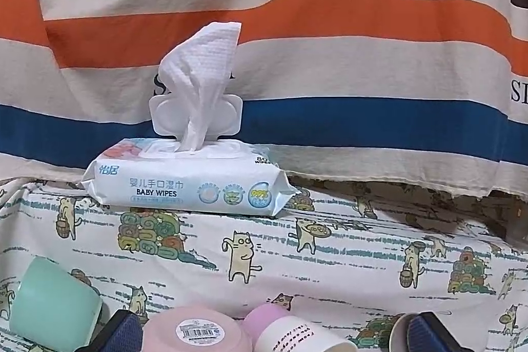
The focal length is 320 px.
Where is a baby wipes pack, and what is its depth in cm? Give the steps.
Pixel: (227, 176)
Edges: (187, 210), (192, 151)
Size in the image = sqrt((192 - 187)**2 + (210 - 151)**2) = 59 px
Actual size ~ 6.0 cm
Distance from the camera = focal length * actual size / size in the image = 320 * 6.0 / 59 = 32.5 cm
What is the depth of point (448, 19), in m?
0.281
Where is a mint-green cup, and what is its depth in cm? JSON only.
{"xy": [54, 310], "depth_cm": 24.6}
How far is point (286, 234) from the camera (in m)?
0.321
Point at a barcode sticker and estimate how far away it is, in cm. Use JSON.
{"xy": [193, 331], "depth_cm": 21.0}
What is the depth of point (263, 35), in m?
0.327
